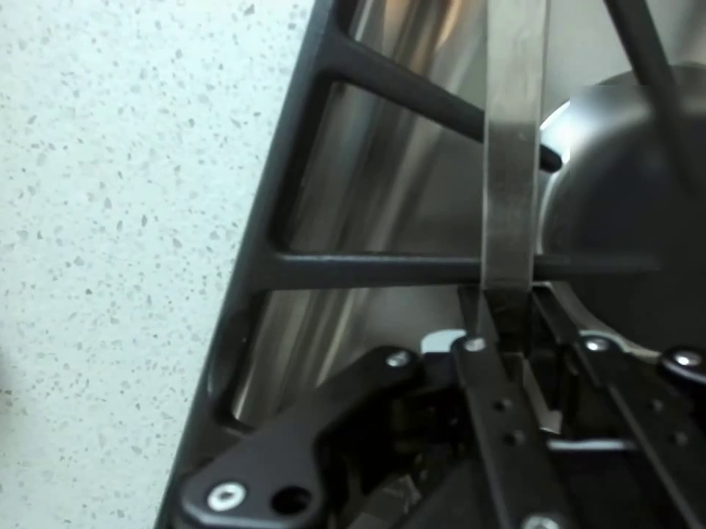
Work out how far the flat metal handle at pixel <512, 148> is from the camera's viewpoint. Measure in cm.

13.8

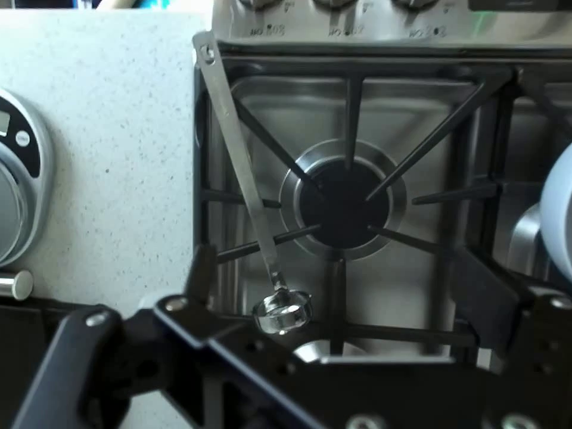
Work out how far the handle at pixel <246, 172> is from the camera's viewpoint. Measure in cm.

40.0

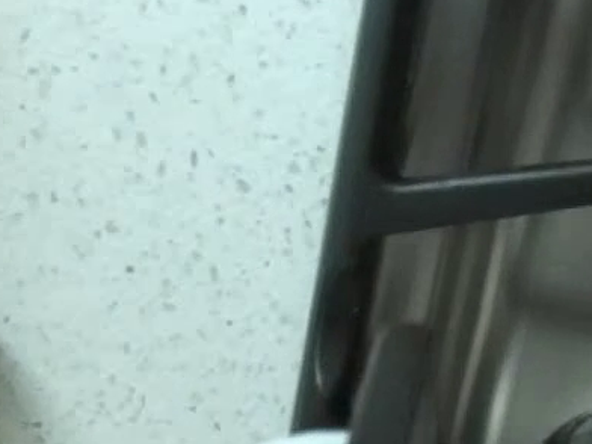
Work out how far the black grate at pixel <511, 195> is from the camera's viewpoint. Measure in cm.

24.7

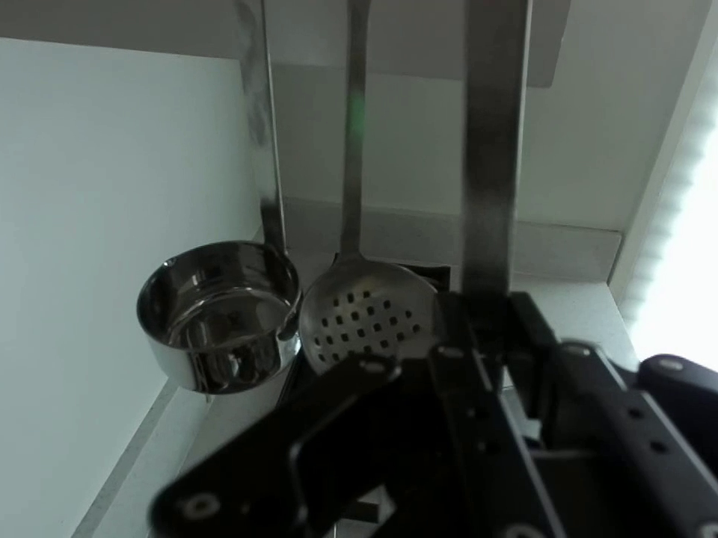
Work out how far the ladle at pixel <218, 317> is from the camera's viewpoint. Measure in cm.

26.7

